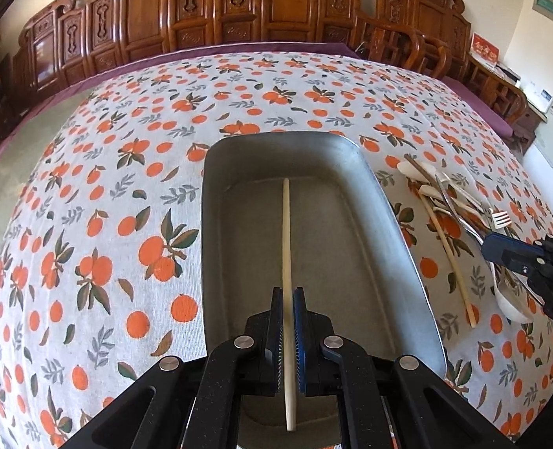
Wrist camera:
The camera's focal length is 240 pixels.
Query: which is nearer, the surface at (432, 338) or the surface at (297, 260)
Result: The surface at (432, 338).
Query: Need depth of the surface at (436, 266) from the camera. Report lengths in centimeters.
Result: About 18.5 cm.
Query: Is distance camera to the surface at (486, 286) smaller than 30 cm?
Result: Yep.
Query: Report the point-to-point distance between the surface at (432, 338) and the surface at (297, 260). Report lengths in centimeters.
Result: About 11.3 cm.
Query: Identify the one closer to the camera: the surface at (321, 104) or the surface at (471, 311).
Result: The surface at (471, 311).
